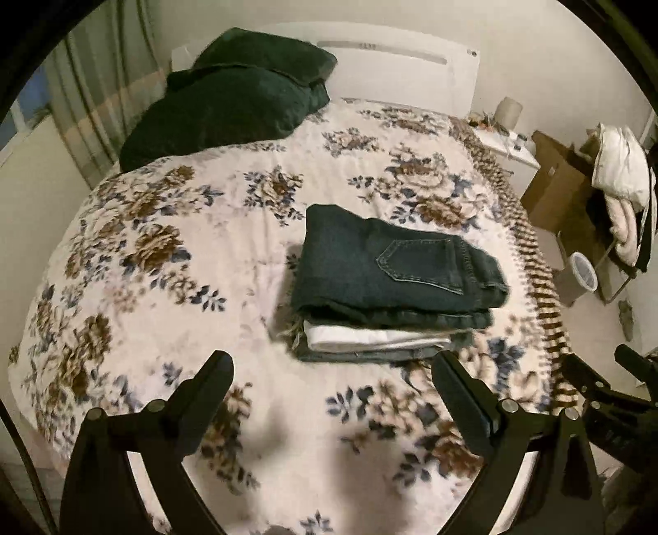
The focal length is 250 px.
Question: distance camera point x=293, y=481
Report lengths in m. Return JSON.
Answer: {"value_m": 0.291}

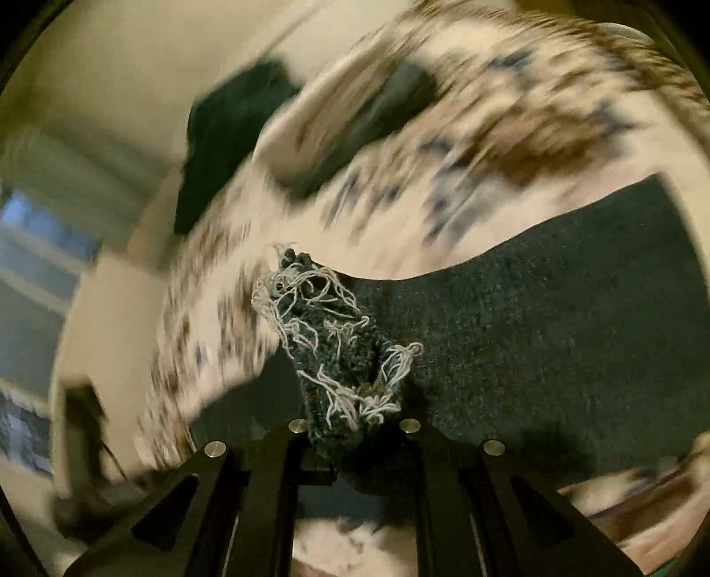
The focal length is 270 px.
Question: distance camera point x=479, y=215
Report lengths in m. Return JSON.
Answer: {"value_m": 0.198}

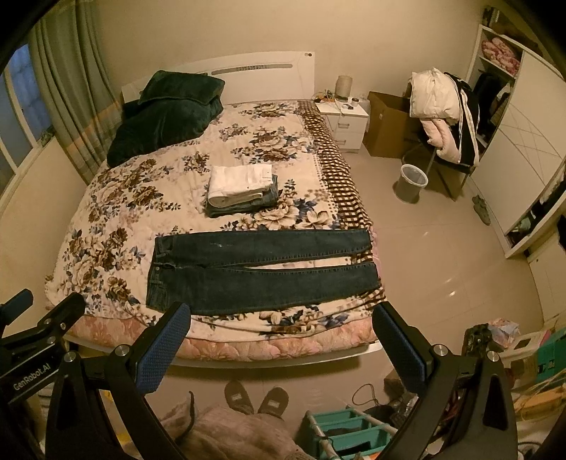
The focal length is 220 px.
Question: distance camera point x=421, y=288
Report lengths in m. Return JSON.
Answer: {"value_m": 1.188}

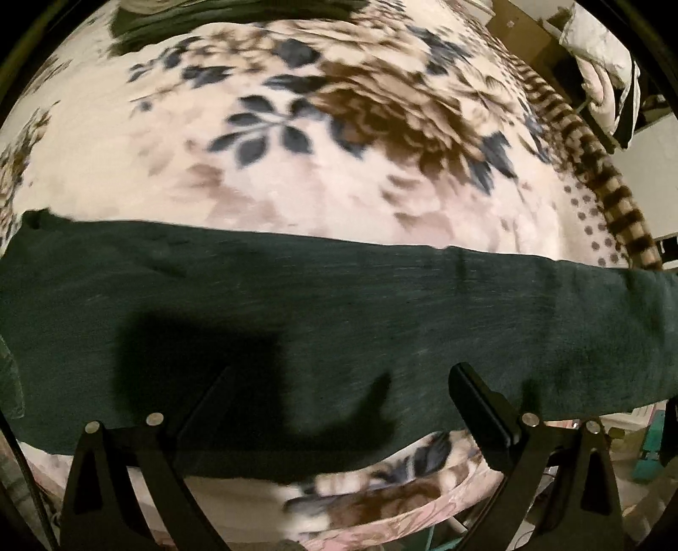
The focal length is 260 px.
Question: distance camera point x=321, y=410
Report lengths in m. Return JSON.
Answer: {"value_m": 0.146}

